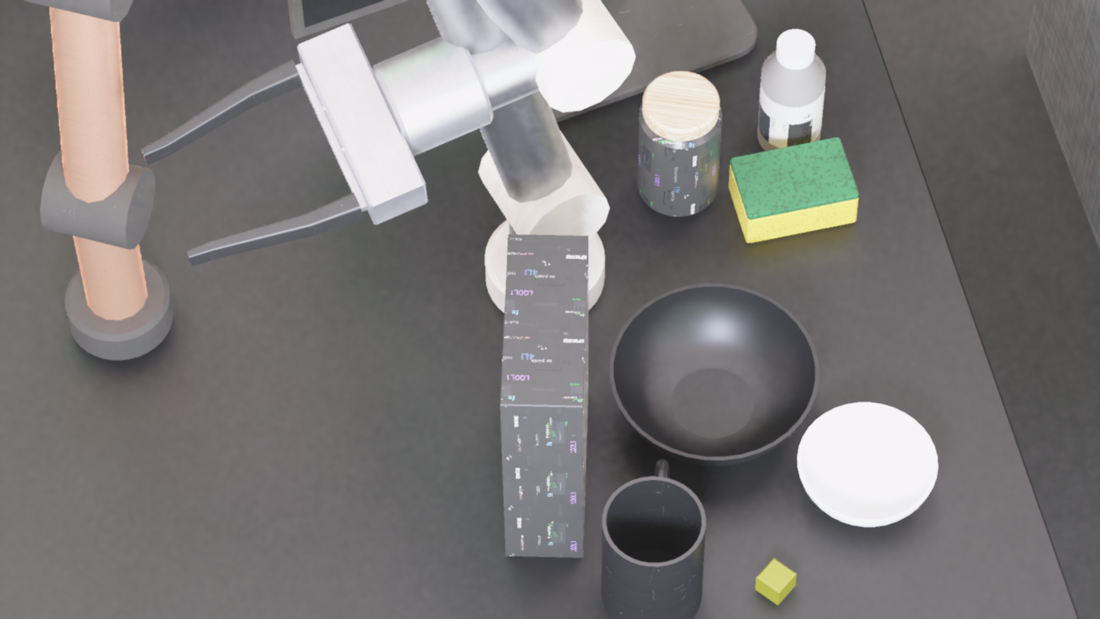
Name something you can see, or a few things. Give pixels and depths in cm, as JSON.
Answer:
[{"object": "mug", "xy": [653, 549], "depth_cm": 273.1}]

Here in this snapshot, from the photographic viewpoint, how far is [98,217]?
8.817 ft

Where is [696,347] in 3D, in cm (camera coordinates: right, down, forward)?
(11.5, 3.0, 282.5)

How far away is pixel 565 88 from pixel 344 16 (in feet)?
1.20

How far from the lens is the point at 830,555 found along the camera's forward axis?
2732mm

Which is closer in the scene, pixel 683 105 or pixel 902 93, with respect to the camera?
pixel 683 105

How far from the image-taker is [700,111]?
9.235 feet

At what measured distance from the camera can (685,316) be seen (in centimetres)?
281.9

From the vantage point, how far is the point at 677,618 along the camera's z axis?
268.1cm

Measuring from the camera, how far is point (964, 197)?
3657 mm

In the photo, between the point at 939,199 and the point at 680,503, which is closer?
the point at 680,503

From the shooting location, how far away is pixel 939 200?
11.992 ft

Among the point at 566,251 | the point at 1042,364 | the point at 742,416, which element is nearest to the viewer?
the point at 566,251

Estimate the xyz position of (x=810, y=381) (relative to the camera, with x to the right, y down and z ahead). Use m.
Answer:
(0.200, 0.055, 2.771)

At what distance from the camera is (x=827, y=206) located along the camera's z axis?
2.87m

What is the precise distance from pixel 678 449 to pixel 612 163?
11.19 inches

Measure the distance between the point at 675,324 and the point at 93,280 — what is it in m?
0.45

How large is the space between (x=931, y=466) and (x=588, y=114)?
0.44 metres
